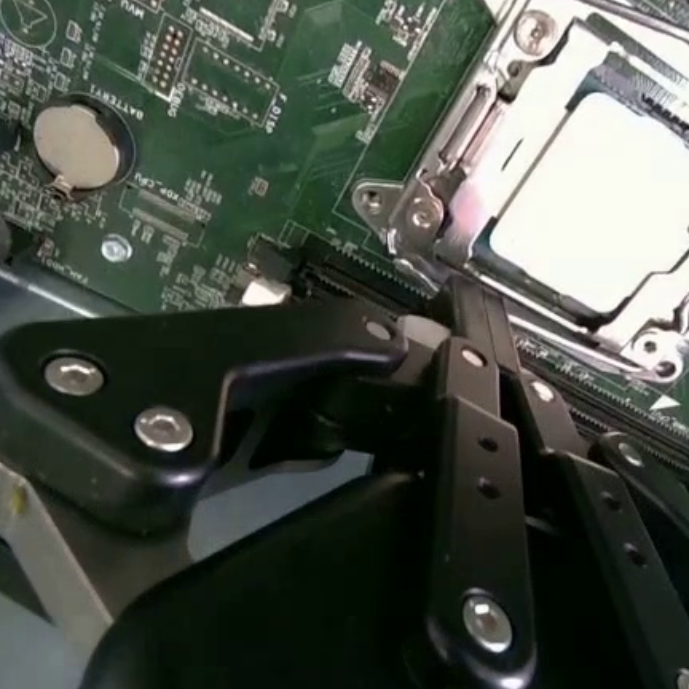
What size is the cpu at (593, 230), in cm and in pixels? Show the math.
True size ≈ 4.3 cm
Edges: (555, 289), (662, 128)
Apparent size = sqrt((662 - 555)^2 + (289 - 128)^2) = 193 px
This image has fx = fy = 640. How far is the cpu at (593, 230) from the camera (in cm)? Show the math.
Distance = focal length * true size / apparent size = 640 * 4.3 / 193 = 14.3 cm
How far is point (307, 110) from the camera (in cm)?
14.6
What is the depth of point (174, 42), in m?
0.139
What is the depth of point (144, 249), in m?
0.167
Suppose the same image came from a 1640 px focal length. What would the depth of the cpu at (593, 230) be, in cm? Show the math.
Distance = focal length * true size / apparent size = 1640 * 4.3 / 193 = 36.5 cm
